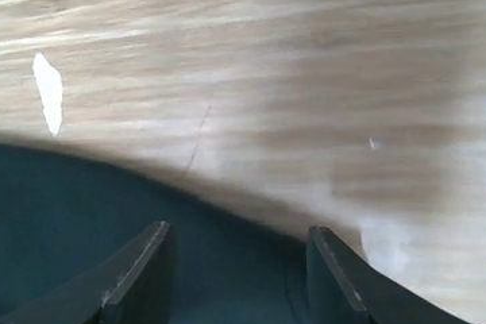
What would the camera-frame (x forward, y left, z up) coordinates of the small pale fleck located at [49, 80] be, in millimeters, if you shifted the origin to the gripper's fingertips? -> (41, 69, 50)
